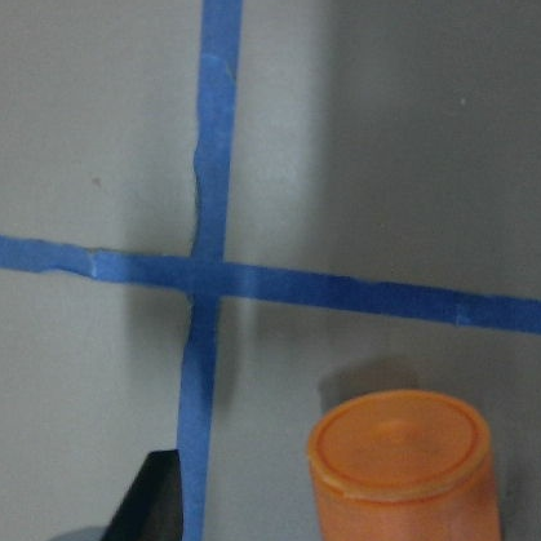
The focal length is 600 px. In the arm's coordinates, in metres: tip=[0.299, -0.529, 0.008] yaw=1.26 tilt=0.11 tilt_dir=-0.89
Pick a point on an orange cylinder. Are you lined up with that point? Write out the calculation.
Orange cylinder: at (399, 457)
Going straight down, the gripper lands at: (358, 461)
Offset right in the image ≈ 0.011 m
Offset up in the image ≈ 0.010 m
Image right, in the arm's axes = (cos(yaw), sin(yaw)) = (cos(1.26), sin(1.26)) = (0.306, 0.952)
Image up, in the arm's axes = (-sin(yaw), cos(yaw)) = (-0.952, 0.306)
Move = offset right × image right + offset up × image up = 0.011 × (0.306, 0.952) + 0.010 × (-0.952, 0.306) = (-0.006, 0.014) m
Target = tip + move = (0.299, -0.529) + (-0.006, 0.014) = (0.293, -0.515) m
Length of the move = √((-0.006)² + 0.014²) = 0.015 m
Lined up (within 0.02 m)? 0.015 < 0.02, so yes
